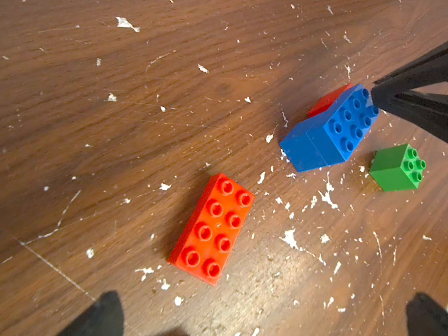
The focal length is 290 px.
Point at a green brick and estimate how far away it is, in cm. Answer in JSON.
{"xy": [397, 168], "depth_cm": 28.6}
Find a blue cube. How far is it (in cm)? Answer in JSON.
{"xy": [319, 143], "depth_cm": 22.6}
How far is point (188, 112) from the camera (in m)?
0.22
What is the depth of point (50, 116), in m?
0.17
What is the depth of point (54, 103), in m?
0.18
